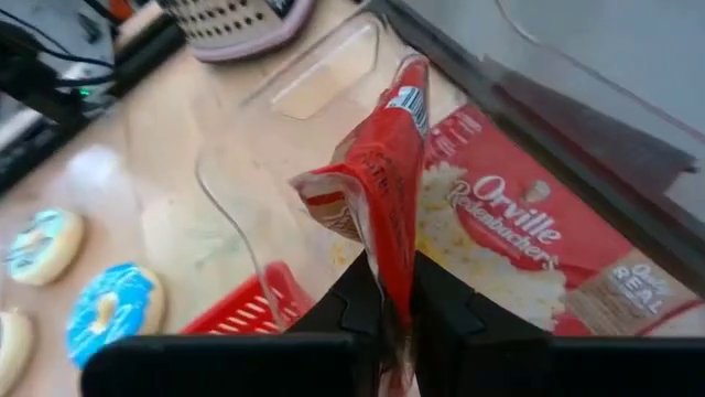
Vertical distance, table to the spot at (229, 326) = 0.04 metres.
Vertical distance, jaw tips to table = 0.11 metres.
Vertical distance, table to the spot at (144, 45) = 0.02 metres.
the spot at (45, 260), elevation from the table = 0.03 metres.
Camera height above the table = 0.21 metres.
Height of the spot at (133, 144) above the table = 0.00 metres.
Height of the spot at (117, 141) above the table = 0.00 metres.
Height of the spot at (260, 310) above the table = 0.04 metres.
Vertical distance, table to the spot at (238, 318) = 0.04 metres.
